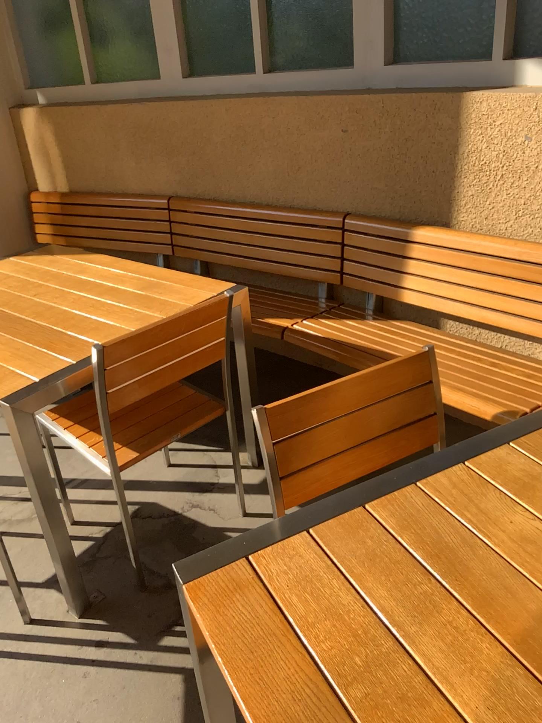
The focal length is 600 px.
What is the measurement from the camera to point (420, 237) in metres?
2.27

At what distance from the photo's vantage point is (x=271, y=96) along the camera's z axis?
2.63 meters

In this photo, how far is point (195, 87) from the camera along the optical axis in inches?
114

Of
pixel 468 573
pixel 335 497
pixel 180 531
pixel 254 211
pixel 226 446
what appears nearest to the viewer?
pixel 468 573

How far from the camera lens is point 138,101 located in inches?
121

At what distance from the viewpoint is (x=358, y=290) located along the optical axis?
2582 millimetres

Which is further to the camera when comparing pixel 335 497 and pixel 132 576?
pixel 132 576

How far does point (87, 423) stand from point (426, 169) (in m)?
1.52

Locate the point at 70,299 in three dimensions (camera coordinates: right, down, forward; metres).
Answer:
(-0.69, -0.20, 2.06)

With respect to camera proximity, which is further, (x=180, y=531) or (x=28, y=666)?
(x=180, y=531)

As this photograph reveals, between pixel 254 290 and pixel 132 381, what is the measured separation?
1373 millimetres

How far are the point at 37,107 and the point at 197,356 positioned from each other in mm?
2423

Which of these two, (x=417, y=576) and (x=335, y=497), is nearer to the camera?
(x=417, y=576)

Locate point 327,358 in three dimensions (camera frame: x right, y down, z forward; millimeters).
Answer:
(226, -3, 2467)

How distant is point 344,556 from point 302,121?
2.08 meters

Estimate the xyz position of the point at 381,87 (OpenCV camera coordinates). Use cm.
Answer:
(42, -104, 231)

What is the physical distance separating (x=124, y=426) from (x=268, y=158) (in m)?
1.50

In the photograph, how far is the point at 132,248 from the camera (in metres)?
3.35

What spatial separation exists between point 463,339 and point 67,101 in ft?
8.07

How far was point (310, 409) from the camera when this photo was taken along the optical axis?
1.18m

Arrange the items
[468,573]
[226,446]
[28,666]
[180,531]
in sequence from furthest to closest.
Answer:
[226,446] → [180,531] → [28,666] → [468,573]

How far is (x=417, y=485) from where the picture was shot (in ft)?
3.55

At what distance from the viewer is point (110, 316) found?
1918mm
